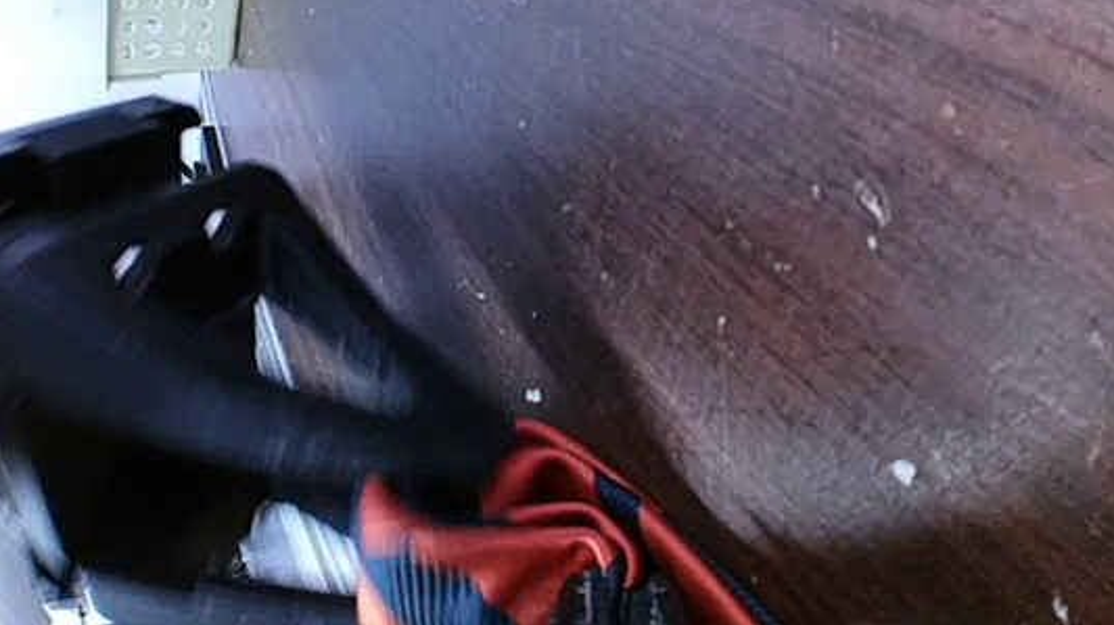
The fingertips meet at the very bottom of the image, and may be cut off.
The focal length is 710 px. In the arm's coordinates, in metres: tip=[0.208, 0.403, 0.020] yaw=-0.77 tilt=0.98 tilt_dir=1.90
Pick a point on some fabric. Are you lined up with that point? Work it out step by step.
Fabric: pixel (462, 582)
Going straight down, the gripper lands at: (666, 582)
Offset right in the image ≈ -0.009 m
Offset up in the image ≈ 0.007 m
Image right, in the arm's axes = (cos(yaw), sin(yaw)) = (cos(-0.77), sin(-0.77)) = (0.718, -0.696)
Image up, in the arm's axes = (-sin(yaw), cos(yaw)) = (0.696, 0.718)
Move = offset right · image right + offset up · image up = -0.009 · (0.718, -0.696) + 0.007 · (0.696, 0.718) = (-0.002, 0.011) m
Target = tip + move = (0.208, 0.403) + (-0.002, 0.011) = (0.206, 0.414) m
Distance to move = √((-0.002)² + 0.011²) = 0.011 m
Lined up (within 0.02 m)? 0.011 < 0.02, so yes
